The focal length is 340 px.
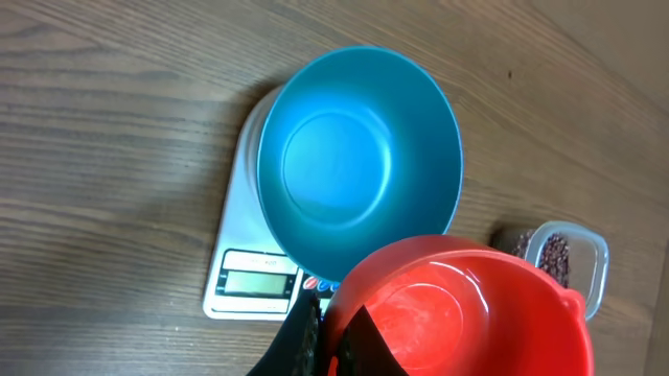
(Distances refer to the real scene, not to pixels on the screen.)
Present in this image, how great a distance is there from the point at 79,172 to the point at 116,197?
29mm

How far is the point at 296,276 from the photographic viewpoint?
0.304 m

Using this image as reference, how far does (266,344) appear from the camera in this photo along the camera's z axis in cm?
31.6

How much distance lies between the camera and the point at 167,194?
0.886 feet

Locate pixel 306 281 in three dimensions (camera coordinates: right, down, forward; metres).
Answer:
(-0.027, 0.085, 0.310)

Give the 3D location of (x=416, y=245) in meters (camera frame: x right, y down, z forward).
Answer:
(0.022, 0.015, 0.091)

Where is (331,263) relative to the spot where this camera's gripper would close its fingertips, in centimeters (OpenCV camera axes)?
(-0.2, 2.3, 16.1)

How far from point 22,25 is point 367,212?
0.926 ft

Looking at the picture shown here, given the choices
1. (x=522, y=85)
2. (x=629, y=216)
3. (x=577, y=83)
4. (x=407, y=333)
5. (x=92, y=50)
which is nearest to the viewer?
(x=407, y=333)

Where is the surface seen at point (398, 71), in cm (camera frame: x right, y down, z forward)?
(4.6, -8.6, 24.9)

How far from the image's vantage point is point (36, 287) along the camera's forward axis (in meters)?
0.236

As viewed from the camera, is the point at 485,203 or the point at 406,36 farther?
the point at 485,203

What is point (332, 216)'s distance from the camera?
293 mm

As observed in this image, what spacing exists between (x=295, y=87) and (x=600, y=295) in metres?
0.481

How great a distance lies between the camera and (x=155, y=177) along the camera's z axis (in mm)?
265

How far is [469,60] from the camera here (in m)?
0.412

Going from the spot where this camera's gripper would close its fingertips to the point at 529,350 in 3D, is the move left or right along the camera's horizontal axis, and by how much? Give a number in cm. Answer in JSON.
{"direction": "right", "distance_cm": 6.1}

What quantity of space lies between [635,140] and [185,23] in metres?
0.751

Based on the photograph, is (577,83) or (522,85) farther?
(577,83)

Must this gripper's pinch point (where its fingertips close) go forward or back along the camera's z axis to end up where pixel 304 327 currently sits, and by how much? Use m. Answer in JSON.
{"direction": "back", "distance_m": 0.024}

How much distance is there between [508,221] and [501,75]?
19.5cm

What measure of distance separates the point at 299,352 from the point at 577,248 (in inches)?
20.85

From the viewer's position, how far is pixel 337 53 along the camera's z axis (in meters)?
0.216

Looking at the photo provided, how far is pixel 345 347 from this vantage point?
0.068 m

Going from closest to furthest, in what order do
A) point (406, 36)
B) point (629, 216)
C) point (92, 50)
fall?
point (92, 50)
point (406, 36)
point (629, 216)

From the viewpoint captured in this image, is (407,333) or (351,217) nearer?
(407,333)

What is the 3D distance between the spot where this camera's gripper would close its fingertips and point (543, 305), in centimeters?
6.2
